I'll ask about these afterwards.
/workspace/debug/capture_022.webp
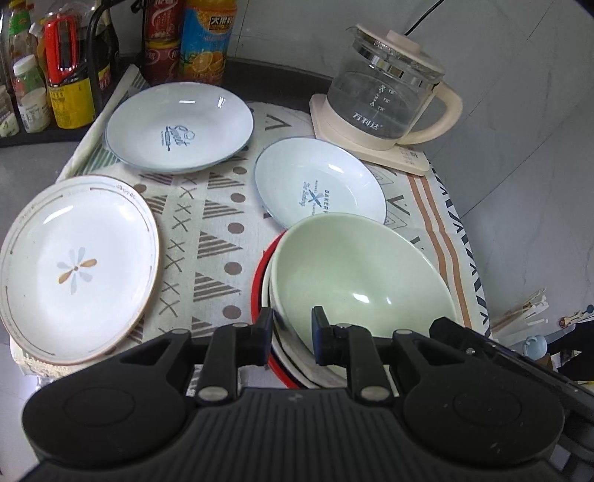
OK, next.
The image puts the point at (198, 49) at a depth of thirty-one centimetres.
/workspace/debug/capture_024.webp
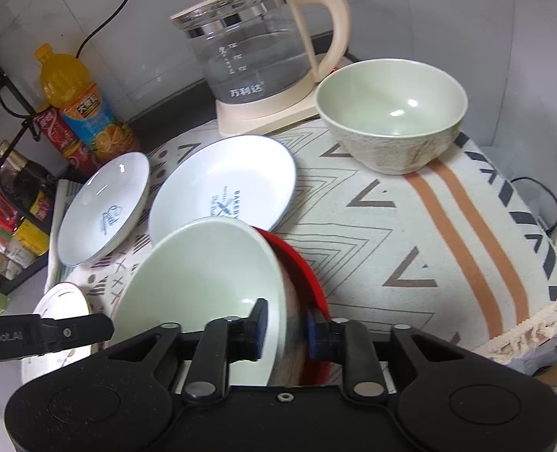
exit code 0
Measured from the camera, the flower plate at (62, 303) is thirty centimetres away.
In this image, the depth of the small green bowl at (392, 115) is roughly thirty centimetres.
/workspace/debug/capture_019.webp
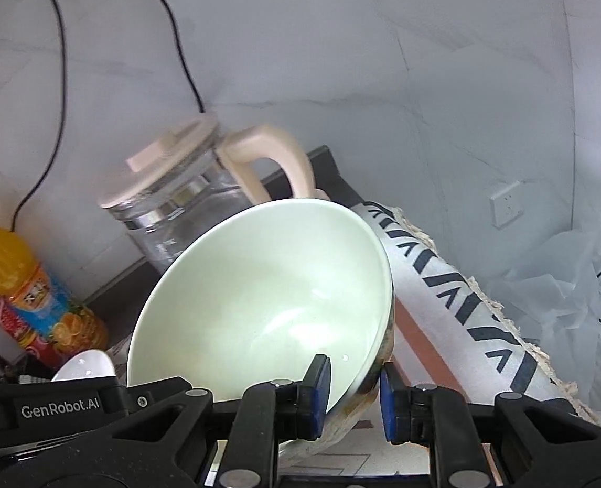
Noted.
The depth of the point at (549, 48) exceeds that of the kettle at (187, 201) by twenty-two centimetres.
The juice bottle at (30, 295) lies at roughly forty-three centimetres from the camera.
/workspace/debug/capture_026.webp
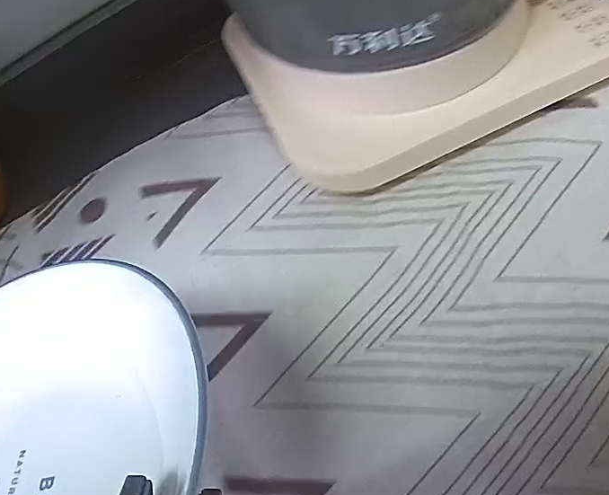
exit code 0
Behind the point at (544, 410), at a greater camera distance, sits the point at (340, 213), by seven centimetres.
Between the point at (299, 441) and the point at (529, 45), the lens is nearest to the point at (299, 441).
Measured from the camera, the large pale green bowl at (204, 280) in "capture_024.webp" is nineteen centimetres away.
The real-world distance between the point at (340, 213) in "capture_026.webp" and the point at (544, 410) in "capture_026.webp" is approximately thirteen centimetres.
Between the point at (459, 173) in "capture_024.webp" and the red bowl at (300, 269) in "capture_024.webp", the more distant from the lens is the point at (459, 173) in "capture_024.webp".
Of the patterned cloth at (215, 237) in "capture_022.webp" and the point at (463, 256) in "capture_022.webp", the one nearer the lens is the patterned cloth at (215, 237) in "capture_022.webp".
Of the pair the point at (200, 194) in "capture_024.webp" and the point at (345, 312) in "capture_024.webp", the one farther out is the point at (200, 194) in "capture_024.webp".
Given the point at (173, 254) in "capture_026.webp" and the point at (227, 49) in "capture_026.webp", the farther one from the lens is the point at (227, 49) in "capture_026.webp".
